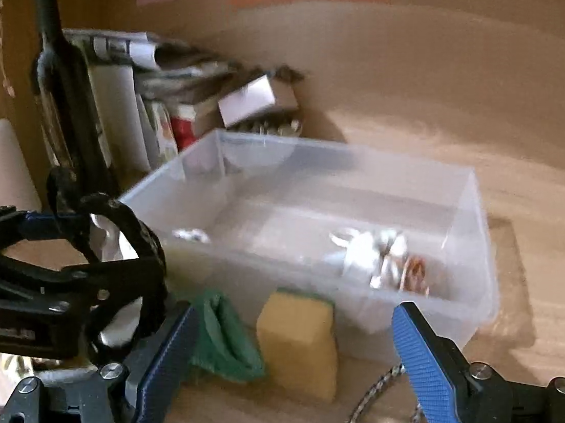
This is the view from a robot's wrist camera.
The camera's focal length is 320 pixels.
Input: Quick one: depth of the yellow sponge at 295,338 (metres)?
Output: 0.139 metres.
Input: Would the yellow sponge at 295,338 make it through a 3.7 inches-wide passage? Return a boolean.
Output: True
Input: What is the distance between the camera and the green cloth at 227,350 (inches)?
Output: 6.0 inches.
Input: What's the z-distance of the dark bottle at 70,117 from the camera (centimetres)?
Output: 24.6 centimetres.
